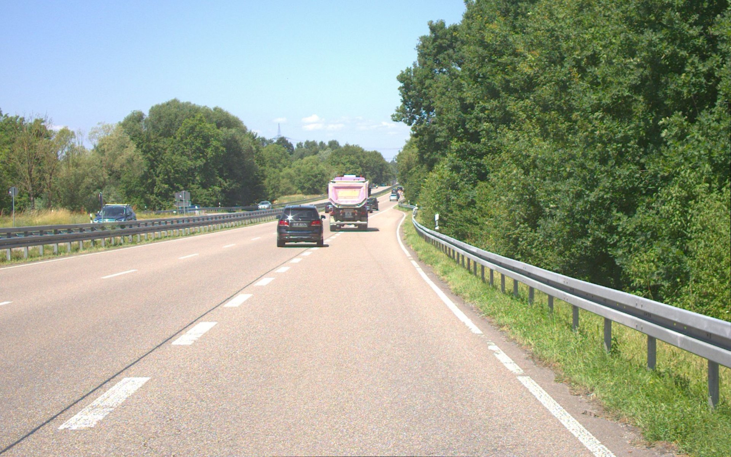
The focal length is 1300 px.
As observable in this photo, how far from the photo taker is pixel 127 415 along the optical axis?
32.1ft

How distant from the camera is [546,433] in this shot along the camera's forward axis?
9.10m

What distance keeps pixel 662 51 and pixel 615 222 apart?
2899mm

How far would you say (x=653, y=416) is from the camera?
9.34 m

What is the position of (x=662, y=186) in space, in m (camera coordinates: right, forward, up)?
(5.06, 22.02, 0.62)

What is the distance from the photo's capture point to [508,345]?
15.2m

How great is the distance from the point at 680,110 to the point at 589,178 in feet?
6.30

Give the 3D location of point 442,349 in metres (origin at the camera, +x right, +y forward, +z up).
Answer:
(0.89, 14.63, -1.40)

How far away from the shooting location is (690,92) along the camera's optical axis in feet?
69.3

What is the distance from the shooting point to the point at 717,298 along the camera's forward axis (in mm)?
17895

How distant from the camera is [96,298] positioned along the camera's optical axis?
22.8 meters

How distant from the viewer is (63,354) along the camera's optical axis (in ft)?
45.6

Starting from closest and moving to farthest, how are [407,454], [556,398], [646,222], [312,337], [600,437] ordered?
[407,454]
[600,437]
[556,398]
[312,337]
[646,222]

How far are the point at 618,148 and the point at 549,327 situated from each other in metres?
10.0

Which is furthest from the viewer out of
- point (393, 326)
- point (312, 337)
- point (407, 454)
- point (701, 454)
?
point (393, 326)

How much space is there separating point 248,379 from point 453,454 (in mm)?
4084

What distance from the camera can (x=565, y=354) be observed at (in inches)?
515

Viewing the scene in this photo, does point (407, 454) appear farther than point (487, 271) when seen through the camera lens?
No

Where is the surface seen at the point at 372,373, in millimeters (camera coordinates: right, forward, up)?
(86, 12470, -1417)

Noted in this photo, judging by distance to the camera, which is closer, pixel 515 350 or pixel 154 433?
pixel 154 433

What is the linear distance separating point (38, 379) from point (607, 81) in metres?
14.0

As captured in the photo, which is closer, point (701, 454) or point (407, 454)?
point (701, 454)

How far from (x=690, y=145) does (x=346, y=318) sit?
19.3ft
